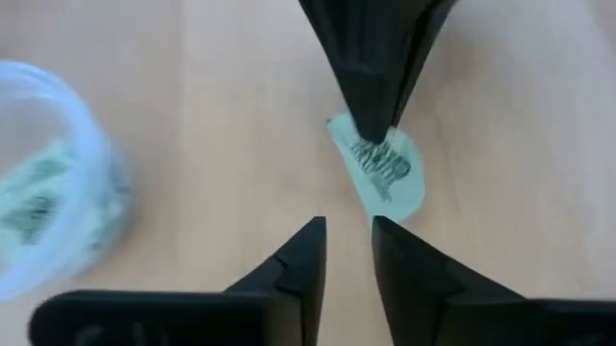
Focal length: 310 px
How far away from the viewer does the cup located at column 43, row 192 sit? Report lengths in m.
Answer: 0.156 m
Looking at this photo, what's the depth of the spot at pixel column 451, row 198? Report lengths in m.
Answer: 0.147 m
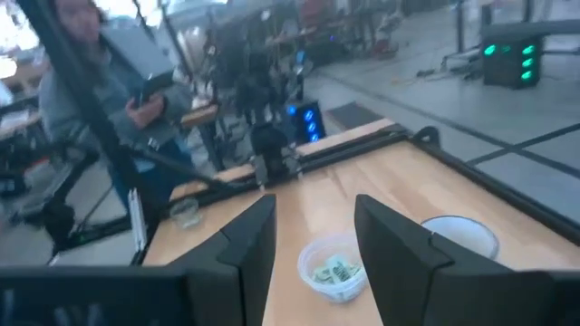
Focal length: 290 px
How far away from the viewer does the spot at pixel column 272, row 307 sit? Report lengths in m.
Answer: 0.453 m
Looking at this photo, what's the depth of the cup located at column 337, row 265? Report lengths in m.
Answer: 0.479 m
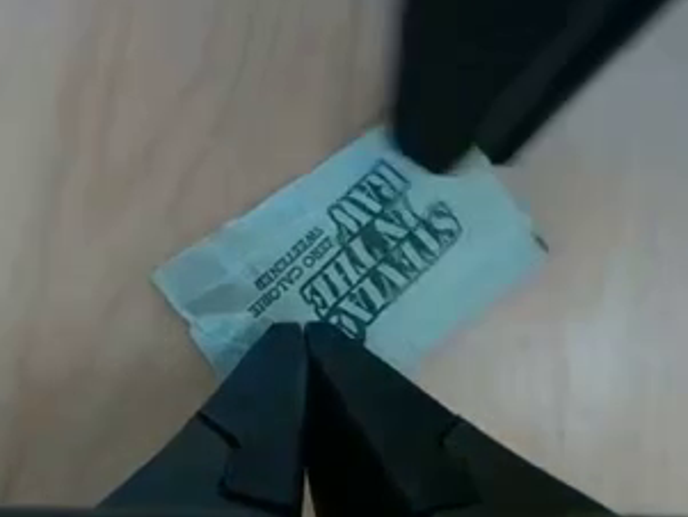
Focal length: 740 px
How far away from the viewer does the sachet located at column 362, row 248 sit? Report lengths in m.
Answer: 0.122 m
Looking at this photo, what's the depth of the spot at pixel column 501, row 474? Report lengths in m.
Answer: 0.067 m
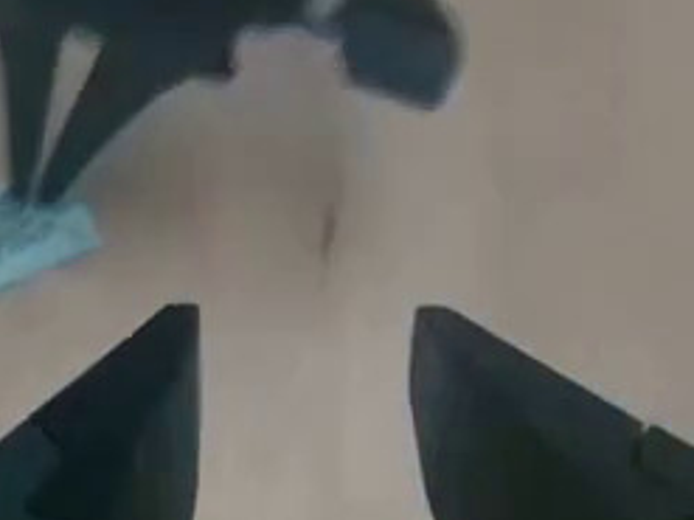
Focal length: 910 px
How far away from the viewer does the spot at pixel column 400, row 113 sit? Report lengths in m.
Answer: 0.301 m
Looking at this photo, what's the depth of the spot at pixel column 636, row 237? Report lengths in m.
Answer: 0.296 m
